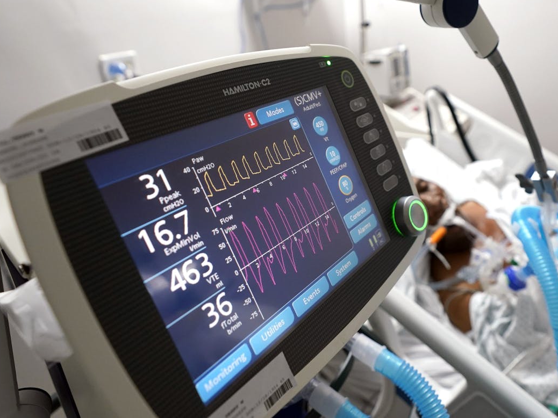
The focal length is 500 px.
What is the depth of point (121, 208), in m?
0.307
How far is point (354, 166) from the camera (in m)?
0.461
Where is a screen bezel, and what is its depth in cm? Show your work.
Pixel: (124, 271)
Edge pixels: (106, 332), (363, 78)
Span in the image = √((363 - 106)² + (332 - 78)²) = 361 px
Real span ≈ 23.3 cm
Distance from the camera = focal length · real span / span in the image = 500 · 23.3 / 361 = 32.3 cm
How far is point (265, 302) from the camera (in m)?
0.364
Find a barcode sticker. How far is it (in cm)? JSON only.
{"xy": [53, 140], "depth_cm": 28.3}
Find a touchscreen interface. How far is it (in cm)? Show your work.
Pixel: (242, 226)
Edge pixels: (166, 327), (331, 104)
Span in the image = √((331 - 166)² + (327 - 104)²) = 277 px
Real span ≈ 20.2 cm
Distance from the camera = focal length · real span / span in the image = 500 · 20.2 / 277 = 36.5 cm
